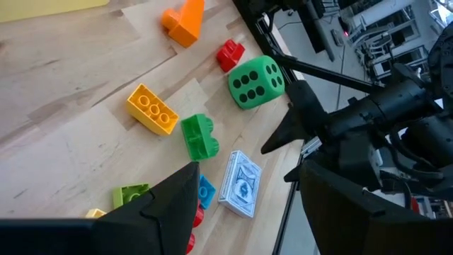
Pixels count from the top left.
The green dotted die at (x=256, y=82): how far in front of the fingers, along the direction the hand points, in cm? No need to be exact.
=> Still 31 centimeters.
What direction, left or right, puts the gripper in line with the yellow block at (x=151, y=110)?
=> Looks like left.
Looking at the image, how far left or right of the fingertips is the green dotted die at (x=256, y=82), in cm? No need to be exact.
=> Maybe 4 centimeters to the right.
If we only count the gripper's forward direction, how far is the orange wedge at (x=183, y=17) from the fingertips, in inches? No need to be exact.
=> Approx. 11 inches.
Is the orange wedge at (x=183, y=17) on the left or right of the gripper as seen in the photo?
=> I'm going with left.
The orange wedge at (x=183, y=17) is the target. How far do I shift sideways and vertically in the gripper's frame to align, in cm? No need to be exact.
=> Move the gripper 8 centimeters to the left and 10 centimeters up.
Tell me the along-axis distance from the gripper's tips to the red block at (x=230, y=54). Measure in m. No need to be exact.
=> It's 0.36 meters.
